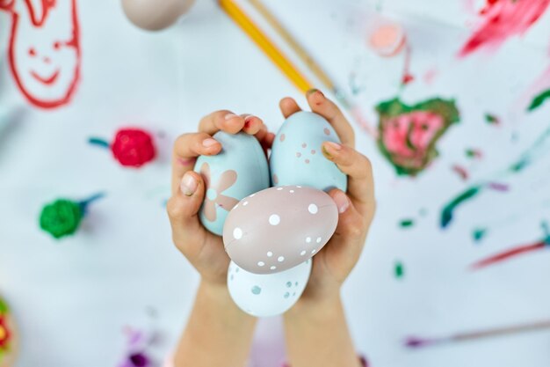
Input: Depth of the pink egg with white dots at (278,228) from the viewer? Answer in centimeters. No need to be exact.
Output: 44 cm
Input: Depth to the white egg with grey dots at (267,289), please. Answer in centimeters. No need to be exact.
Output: 48 cm
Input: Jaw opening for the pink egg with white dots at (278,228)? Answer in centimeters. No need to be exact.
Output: 4 cm
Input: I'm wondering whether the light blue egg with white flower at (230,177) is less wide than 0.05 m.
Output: yes
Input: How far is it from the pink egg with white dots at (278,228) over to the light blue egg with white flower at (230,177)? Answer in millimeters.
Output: 49 mm
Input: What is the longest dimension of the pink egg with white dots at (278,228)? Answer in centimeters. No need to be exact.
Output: 6 cm
